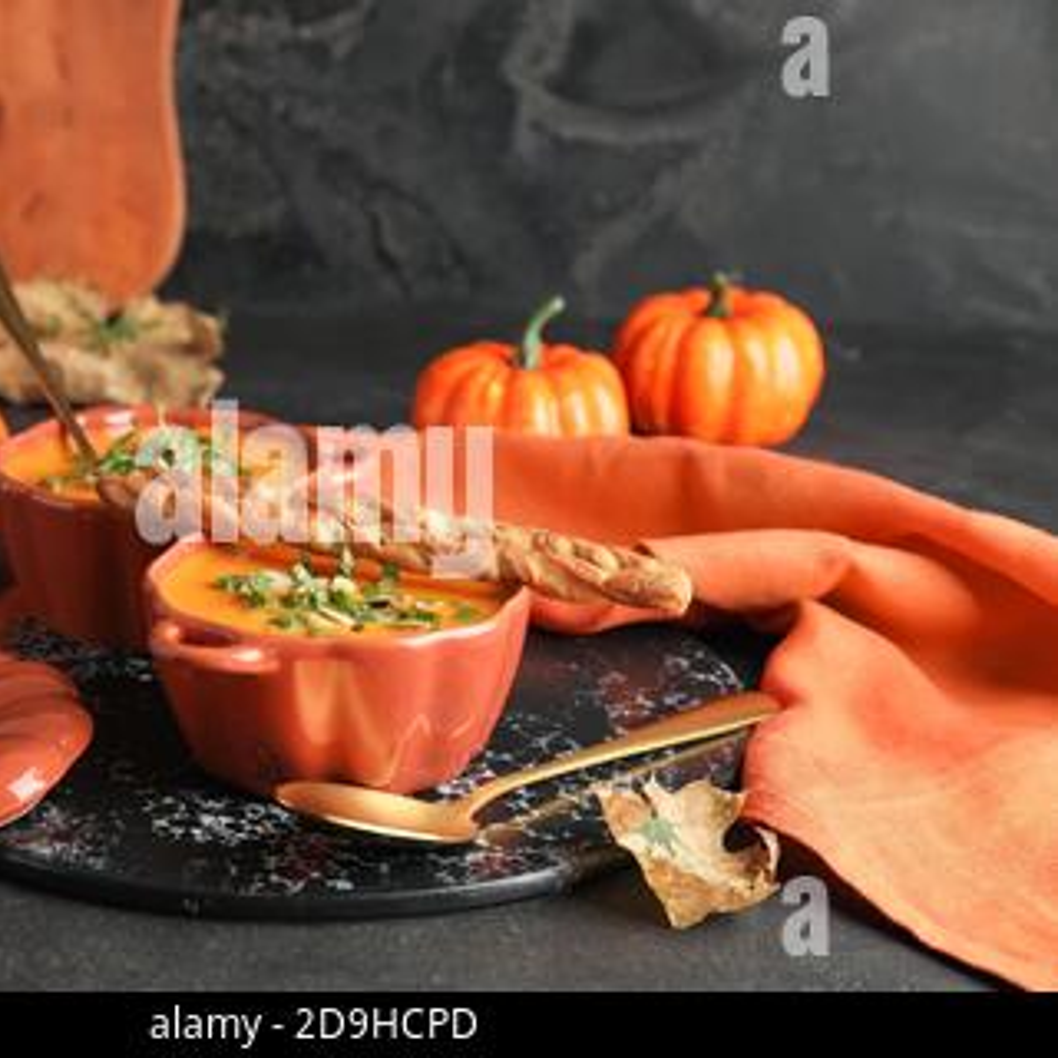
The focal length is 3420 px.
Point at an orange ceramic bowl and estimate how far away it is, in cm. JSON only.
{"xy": [332, 695], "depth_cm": 100.4}
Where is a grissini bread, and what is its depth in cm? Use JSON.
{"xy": [441, 543], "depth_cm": 104.0}
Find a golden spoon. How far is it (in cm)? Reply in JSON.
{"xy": [467, 811], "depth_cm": 100.9}
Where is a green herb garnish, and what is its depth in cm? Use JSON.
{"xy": [338, 600], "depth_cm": 103.1}
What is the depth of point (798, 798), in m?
1.021
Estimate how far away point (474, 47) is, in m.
1.574
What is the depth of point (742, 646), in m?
1.187
